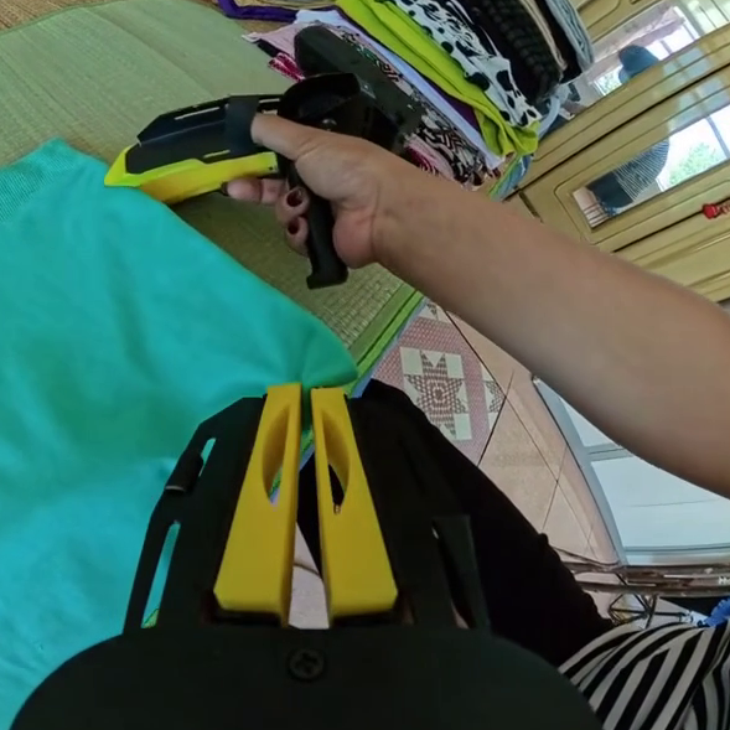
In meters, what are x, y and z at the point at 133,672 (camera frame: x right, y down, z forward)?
(-0.035, 0.049, 0.033)

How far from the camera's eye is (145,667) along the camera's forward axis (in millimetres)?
35

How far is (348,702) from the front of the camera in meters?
0.038

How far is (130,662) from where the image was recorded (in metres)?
0.035

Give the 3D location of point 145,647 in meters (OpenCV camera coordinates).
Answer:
(-0.035, 0.047, 0.038)

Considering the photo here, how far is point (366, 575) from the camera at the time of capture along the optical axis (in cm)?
6.3

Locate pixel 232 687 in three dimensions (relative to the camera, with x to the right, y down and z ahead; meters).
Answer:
(-0.019, 0.050, 0.037)

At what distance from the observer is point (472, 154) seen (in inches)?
34.35

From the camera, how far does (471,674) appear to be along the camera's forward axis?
43 mm

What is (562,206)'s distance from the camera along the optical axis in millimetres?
1434

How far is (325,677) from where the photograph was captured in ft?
0.134

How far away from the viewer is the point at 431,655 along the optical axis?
0.046m

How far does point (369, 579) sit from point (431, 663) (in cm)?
2.2
